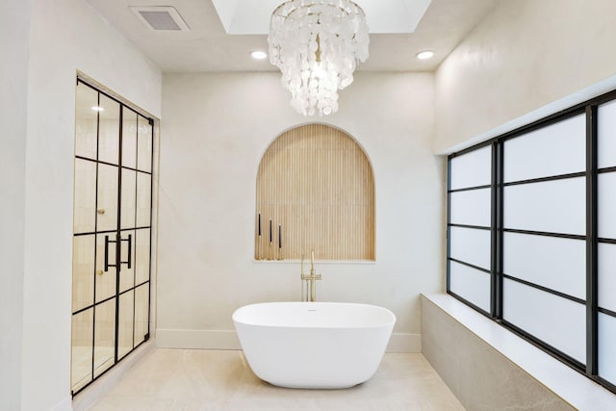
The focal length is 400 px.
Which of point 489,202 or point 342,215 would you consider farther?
point 342,215

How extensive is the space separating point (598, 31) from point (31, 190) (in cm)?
278

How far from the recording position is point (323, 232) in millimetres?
4133

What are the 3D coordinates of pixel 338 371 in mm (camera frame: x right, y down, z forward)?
(221, 1206, 2904)

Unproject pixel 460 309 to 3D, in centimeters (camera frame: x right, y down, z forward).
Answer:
(124, 85, 324)

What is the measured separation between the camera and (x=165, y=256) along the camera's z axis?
3930mm

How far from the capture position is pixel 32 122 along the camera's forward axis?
2.10 m

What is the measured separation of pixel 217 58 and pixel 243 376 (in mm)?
2750

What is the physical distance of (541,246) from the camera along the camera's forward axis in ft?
7.56

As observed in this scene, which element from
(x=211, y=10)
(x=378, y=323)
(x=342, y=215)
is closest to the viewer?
(x=211, y=10)

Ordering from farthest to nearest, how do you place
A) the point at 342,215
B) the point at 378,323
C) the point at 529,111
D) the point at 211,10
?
1. the point at 342,215
2. the point at 378,323
3. the point at 211,10
4. the point at 529,111

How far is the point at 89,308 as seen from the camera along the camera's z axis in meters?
2.78

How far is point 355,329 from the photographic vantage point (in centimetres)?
282

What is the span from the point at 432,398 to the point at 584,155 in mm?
1951

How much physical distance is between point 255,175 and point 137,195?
110cm

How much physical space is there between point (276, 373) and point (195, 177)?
2021 millimetres

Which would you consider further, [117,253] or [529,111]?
[117,253]

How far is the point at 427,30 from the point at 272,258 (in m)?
2.50

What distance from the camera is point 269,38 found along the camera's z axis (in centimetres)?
232

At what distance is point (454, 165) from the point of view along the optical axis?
12.4 ft

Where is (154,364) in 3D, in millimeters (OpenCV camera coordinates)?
(-1349, 1395, 3502)

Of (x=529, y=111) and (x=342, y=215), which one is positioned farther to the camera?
(x=342, y=215)

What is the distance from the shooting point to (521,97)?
2262 millimetres
